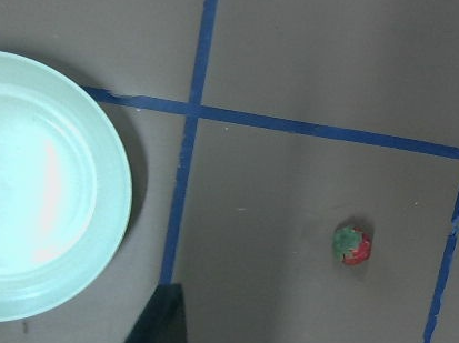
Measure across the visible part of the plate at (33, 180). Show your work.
True size ≈ 17.6 cm
Edges: (33, 61), (33, 314)
Apparent size = 314 - 61 = 253 px
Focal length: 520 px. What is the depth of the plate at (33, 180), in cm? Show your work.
Distance = focal length × true size / apparent size = 520 × 17.6 / 253 = 36.2 cm
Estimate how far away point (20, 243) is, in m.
0.36
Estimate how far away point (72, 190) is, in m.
0.36
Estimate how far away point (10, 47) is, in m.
0.33
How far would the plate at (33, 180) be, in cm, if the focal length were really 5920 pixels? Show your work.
Distance = focal length × true size / apparent size = 5920 × 17.6 / 253 = 411.8 cm
